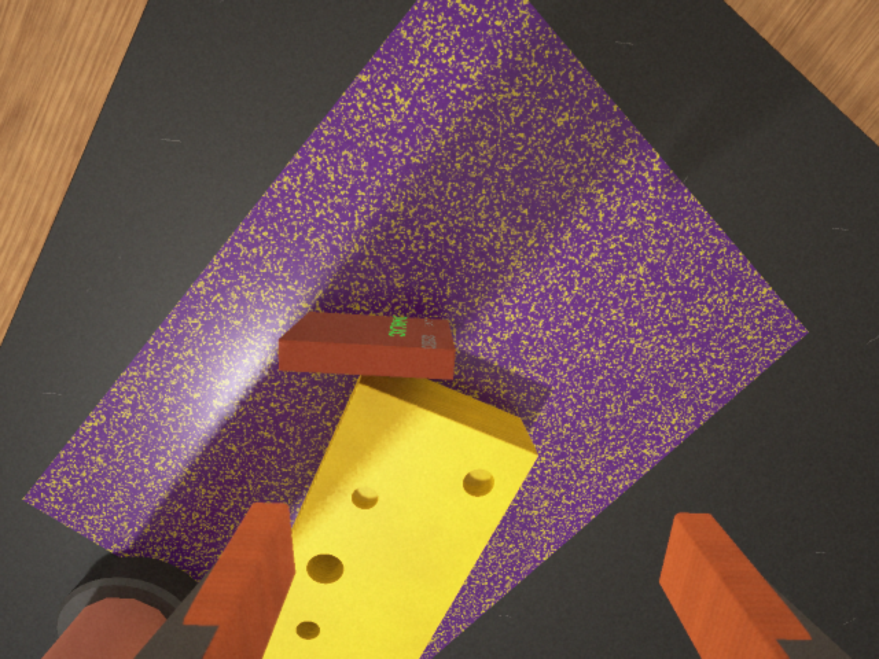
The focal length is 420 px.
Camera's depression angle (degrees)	74
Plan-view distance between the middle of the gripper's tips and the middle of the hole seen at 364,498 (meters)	0.094
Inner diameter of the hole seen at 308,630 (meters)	0.015
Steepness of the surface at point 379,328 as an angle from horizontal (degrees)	90
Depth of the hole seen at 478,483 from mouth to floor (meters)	0.009
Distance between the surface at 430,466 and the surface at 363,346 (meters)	0.080
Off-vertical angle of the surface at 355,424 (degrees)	90
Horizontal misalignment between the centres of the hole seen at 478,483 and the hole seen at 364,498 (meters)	0.063
